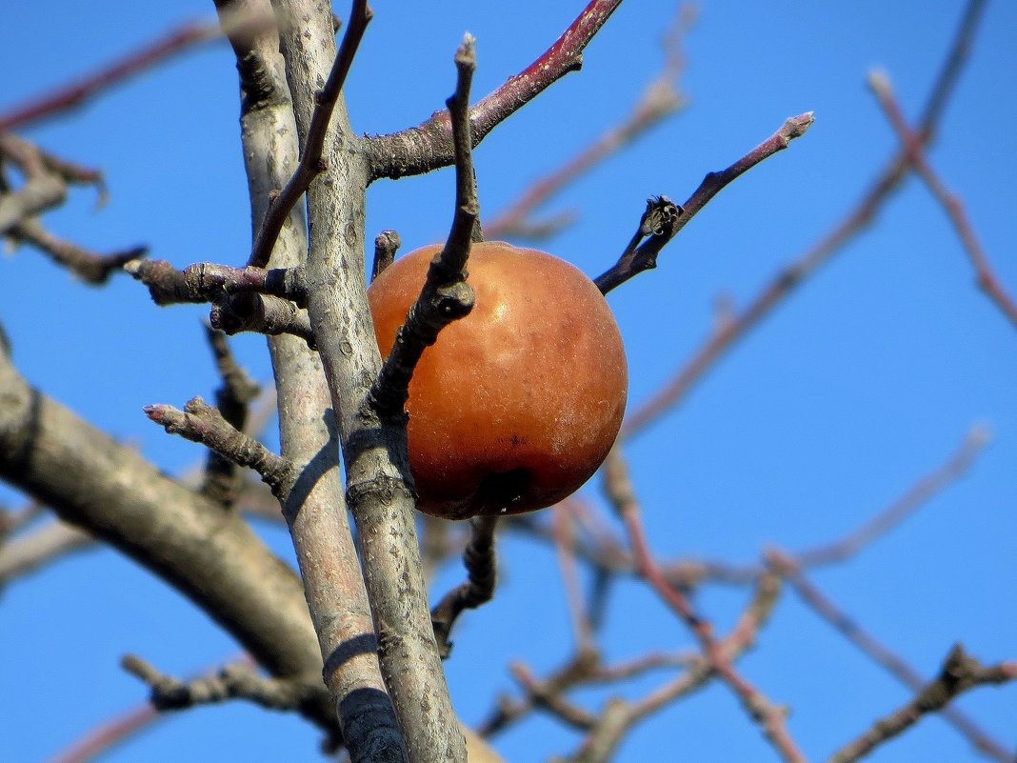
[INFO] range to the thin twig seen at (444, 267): 16.2 inches.
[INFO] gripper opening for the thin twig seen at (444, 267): 0.3 inches.
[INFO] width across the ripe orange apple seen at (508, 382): 2.7 inches.
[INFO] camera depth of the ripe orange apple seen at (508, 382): 19.3 inches.
